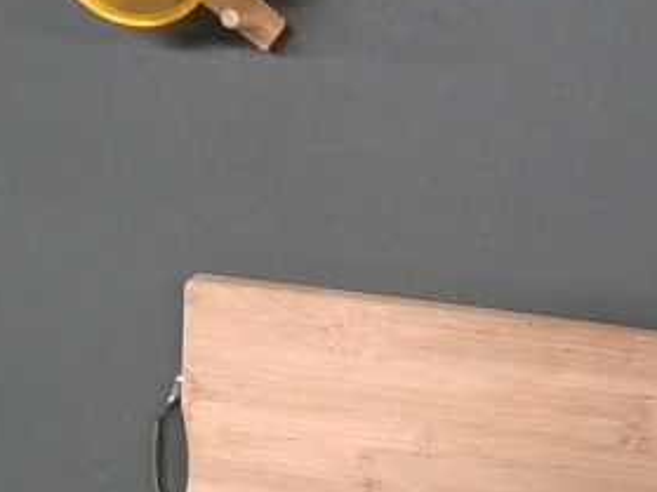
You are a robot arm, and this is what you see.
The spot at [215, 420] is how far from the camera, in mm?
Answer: 570 mm
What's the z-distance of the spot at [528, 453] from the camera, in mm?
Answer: 528 mm
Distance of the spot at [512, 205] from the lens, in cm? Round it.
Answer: 52 cm
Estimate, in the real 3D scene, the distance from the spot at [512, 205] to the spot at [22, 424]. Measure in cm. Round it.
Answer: 34 cm
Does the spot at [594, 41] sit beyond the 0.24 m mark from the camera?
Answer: yes
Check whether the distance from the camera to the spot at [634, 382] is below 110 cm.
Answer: yes
